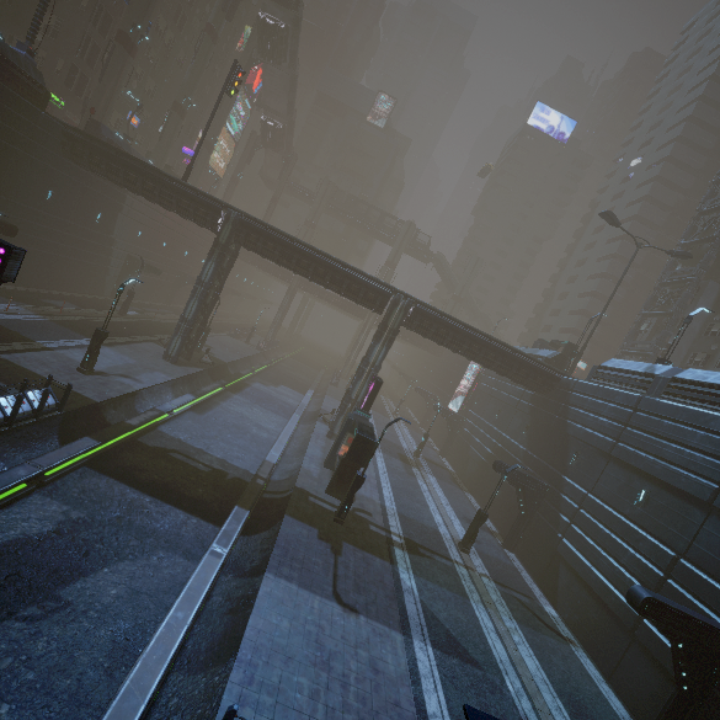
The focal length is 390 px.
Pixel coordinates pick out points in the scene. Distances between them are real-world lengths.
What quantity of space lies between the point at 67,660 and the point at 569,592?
21.2 m

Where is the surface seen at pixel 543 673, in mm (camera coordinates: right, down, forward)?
(6778, 11647, 14624)

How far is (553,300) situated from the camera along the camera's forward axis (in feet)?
227

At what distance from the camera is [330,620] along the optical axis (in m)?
12.0

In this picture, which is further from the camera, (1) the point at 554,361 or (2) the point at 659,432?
(1) the point at 554,361

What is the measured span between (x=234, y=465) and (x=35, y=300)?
2046 centimetres

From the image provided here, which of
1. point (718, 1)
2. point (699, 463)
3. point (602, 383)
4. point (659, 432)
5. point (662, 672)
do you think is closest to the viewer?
point (662, 672)

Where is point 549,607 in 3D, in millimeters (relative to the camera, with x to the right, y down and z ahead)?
(9653, 12656, 20201)

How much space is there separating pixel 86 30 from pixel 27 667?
1931 inches

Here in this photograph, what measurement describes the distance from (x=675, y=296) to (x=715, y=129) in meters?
36.7

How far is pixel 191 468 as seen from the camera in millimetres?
18620

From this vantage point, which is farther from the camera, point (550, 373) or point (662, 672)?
point (550, 373)

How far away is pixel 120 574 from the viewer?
11.3m

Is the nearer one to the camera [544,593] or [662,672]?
[662,672]

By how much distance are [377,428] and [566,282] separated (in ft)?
156

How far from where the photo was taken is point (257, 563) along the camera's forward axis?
1367 cm

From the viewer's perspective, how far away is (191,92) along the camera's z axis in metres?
45.0

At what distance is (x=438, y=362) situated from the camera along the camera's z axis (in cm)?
6421

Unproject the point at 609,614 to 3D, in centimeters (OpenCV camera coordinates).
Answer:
(1097, 1123, 1747)

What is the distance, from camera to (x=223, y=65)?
57.3 m

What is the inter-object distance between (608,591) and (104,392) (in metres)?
25.5

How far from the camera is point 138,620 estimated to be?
1021 cm

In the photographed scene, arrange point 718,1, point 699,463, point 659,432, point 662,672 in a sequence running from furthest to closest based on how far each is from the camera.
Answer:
point 718,1 → point 659,432 → point 699,463 → point 662,672
